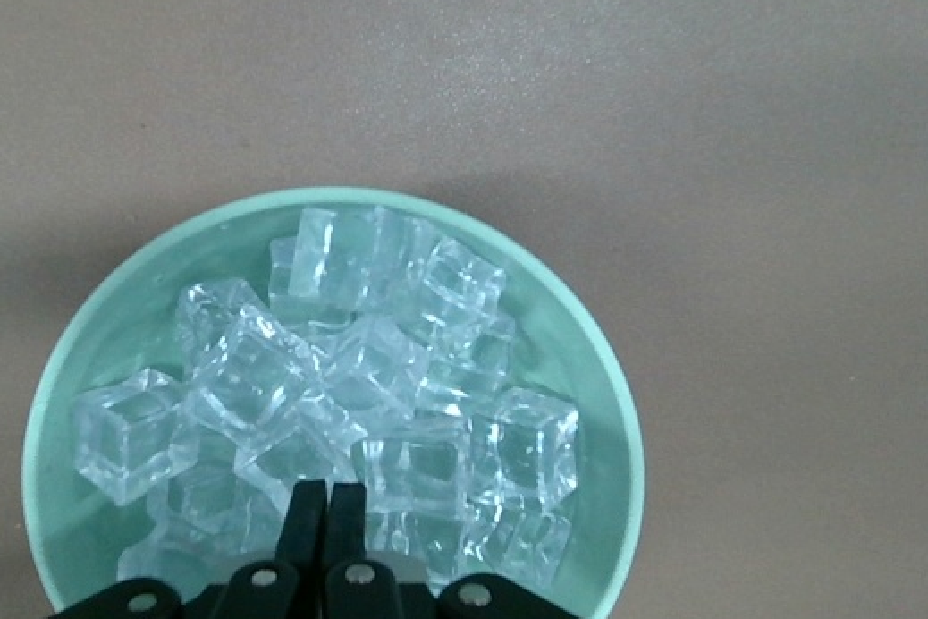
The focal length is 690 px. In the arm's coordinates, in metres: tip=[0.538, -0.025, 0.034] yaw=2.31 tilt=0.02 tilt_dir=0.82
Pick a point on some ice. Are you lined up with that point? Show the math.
Ice: pixel (340, 396)
Spot straight below the gripper: (337, 451)
Gap right in the image ≈ 0.003 m
Gap up in the image ≈ 0.030 m
Image right, in the arm's axes = (cos(yaw), sin(yaw)) = (cos(2.31), sin(2.31)) = (-0.674, 0.739)
Image up, in the arm's axes = (-sin(yaw), cos(yaw)) = (-0.739, -0.674)
Move = gap right × image right + gap up × image up = 0.003 × (-0.674, 0.739) + 0.030 × (-0.739, -0.674) = (-0.024, -0.018) m
Target = tip + move = (0.538, -0.025) + (-0.024, -0.018) = (0.514, -0.043) m
Distance to move = √((-0.024)² + (-0.018)²) = 0.030 m
Lined up (within 0.02 m)? 0.030 ≥ 0.02, so no
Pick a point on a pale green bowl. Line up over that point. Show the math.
Pale green bowl: pixel (596, 356)
Spot straight below the gripper: (337, 451)
Gap right in the image ≈ 0.060 m
Gap up in the image ≈ 0.041 m
Image right, in the arm's axes = (cos(yaw), sin(yaw)) = (cos(2.31), sin(2.31)) = (-0.674, 0.739)
Image up, in the arm's axes = (-sin(yaw), cos(yaw)) = (-0.739, -0.674)
Move = gap right × image right + gap up × image up = 0.060 × (-0.674, 0.739) + 0.041 × (-0.739, -0.674) = (-0.071, 0.017) m
Target = tip + move = (0.538, -0.025) + (-0.071, 0.017) = (0.467, -0.008) m
Distance to move = √((-0.071)² + 0.017²) = 0.073 m
Lined up before the move (within 0.02 m)? 0.073 ≥ 0.02, so no
